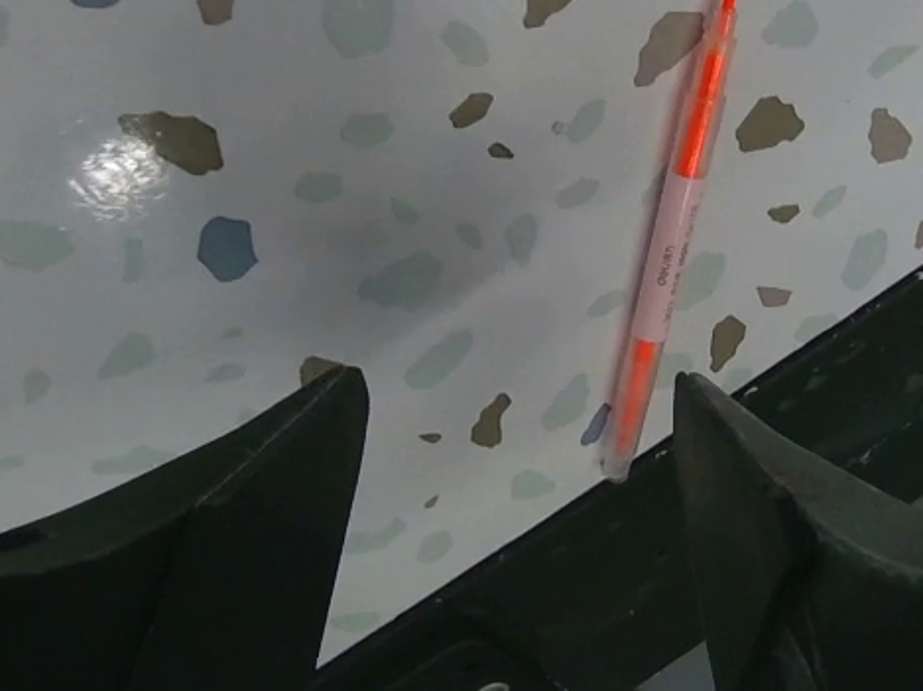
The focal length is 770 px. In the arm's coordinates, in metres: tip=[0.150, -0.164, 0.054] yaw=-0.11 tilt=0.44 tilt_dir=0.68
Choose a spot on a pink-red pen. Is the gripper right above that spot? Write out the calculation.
Pink-red pen: at (676, 229)
Spot straight below the gripper: (463, 261)
Error right in the picture ≈ 0.053 m
Error up in the picture ≈ 0.004 m
Picture right, in the arm's axes = (cos(yaw), sin(yaw)) = (cos(-0.11), sin(-0.11)) = (0.994, -0.110)
Picture up, in the arm's axes = (-sin(yaw), cos(yaw)) = (0.110, 0.994)
Move = error right · picture right + error up · picture up = 0.053 · (0.994, -0.110) + 0.004 · (0.110, 0.994) = (0.053, -0.002) m
Target = tip + move = (0.150, -0.164) + (0.053, -0.002) = (0.203, -0.166) m
Distance to move = √(0.053² + (-0.002)²) = 0.053 m
Lined up (within 0.02 m)? 0.053 ≥ 0.02, so no
